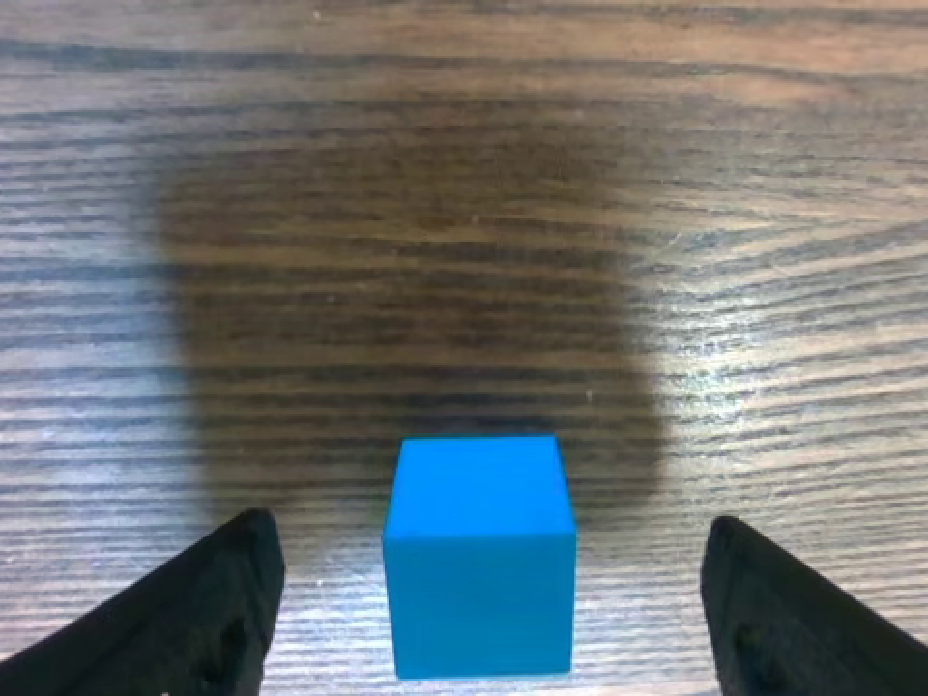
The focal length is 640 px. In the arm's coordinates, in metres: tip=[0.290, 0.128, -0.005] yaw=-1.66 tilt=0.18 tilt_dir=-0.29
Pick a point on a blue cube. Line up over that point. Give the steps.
Blue cube: pixel (480, 553)
Going straight down, the gripper lands at: (490, 548)
Offset right in the image ≈ -0.002 m
Offset up in the image ≈ 0.009 m
Image right, in the arm's axes = (cos(yaw), sin(yaw)) = (cos(-1.66), sin(-1.66)) = (-0.089, -0.996)
Image up, in the arm's axes = (-sin(yaw), cos(yaw)) = (0.996, -0.089)
Move = offset right × image right + offset up × image up = -0.002 × (-0.089, -0.996) + 0.009 × (0.996, -0.089) = (0.009, 0.001) m
Target = tip + move = (0.290, 0.128) + (0.009, 0.001) = (0.299, 0.129) m
Distance to move = √(0.009² + 0.001²) = 0.009 m
Lined up before moving (within 0.02 m)? 0.009 < 0.02, so yes
